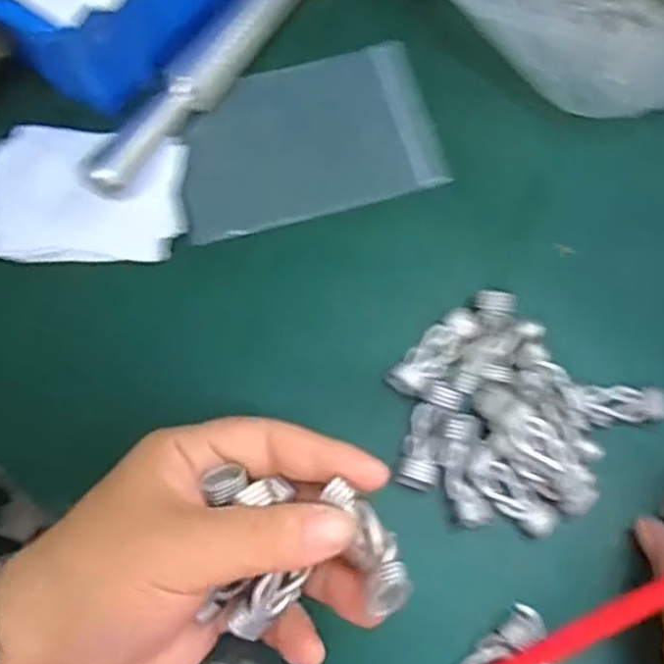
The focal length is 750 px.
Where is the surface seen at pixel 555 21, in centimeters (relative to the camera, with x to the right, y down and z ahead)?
(10.3, -14.3, 33.6)

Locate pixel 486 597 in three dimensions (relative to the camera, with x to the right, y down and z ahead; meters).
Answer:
(0.062, 0.107, 0.302)

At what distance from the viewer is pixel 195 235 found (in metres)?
0.343

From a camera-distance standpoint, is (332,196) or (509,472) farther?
(332,196)

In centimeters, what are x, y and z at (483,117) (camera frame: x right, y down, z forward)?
(7.3, -10.4, 35.6)

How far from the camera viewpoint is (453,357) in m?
0.327

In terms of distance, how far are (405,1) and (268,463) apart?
0.250 metres

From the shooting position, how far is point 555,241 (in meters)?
0.347

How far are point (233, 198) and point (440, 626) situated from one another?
0.206m

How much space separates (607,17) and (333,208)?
157mm

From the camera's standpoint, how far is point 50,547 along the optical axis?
0.239 metres

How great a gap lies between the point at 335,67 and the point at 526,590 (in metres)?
0.255

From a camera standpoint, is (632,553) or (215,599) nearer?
(215,599)

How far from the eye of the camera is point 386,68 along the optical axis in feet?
1.198

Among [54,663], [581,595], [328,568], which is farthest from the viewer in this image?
[581,595]

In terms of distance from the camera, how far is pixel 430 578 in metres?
0.306

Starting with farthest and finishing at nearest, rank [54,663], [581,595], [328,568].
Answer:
[581,595], [328,568], [54,663]

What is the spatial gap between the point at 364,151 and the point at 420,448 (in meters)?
0.145

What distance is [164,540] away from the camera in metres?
0.229

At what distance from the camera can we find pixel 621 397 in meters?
0.320

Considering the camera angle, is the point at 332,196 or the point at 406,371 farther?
the point at 332,196

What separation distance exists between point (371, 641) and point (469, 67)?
0.872 feet

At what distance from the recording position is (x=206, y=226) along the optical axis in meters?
0.345
